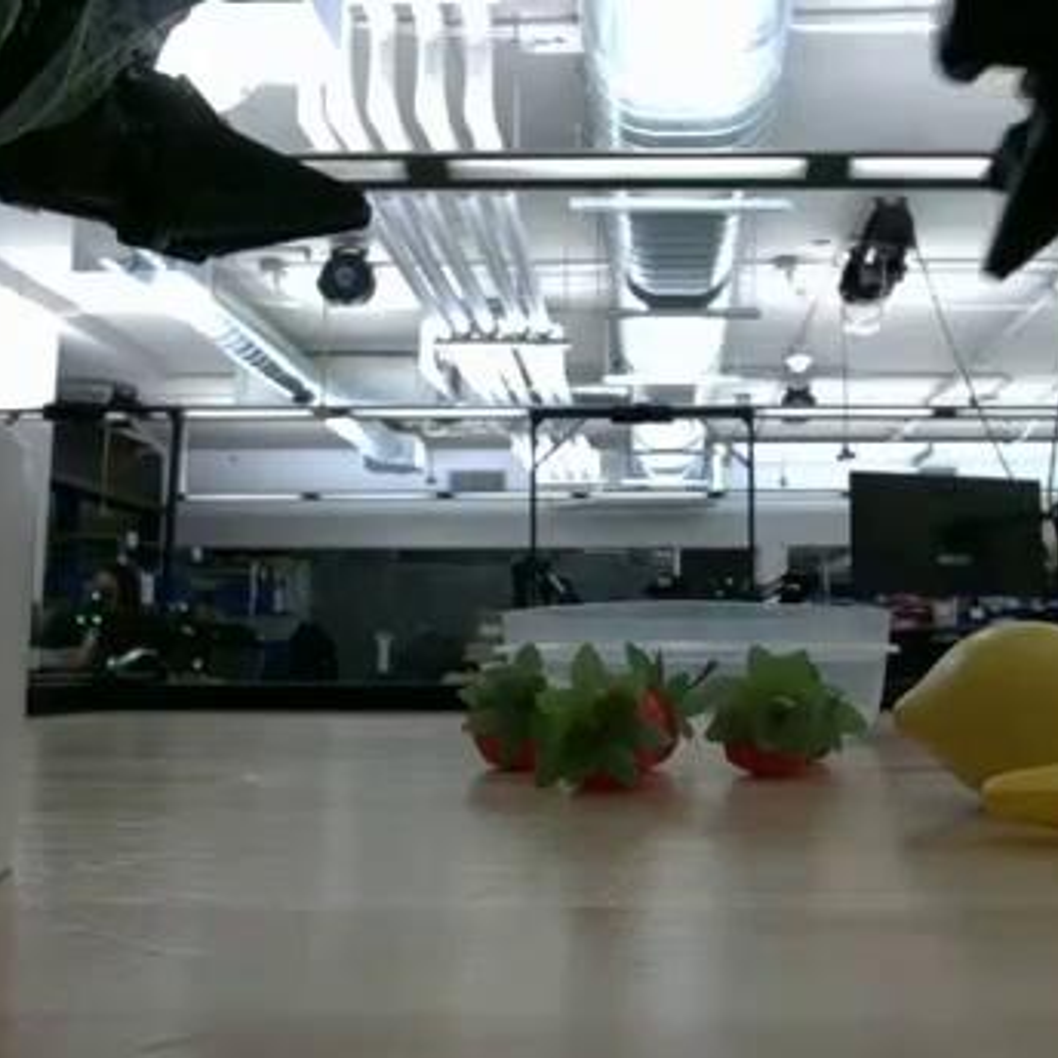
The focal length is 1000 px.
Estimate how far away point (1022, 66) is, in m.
0.48
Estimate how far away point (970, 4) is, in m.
0.44
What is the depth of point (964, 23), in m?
0.46
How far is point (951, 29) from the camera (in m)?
0.48
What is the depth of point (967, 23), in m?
0.46
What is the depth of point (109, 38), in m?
0.33
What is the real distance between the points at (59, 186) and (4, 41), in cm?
9.8
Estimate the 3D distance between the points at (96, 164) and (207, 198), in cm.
6.5
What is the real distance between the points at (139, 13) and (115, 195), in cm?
10.7
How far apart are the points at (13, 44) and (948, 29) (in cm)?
39.1
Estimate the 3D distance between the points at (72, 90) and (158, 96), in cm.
5.0
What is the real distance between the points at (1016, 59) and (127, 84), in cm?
38.8
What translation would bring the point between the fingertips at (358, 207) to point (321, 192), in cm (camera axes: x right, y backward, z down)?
-0.8, 2.3, 0.1
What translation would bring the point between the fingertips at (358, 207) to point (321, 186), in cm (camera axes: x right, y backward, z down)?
-0.8, 2.3, -0.1
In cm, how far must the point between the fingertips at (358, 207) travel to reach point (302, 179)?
3.0
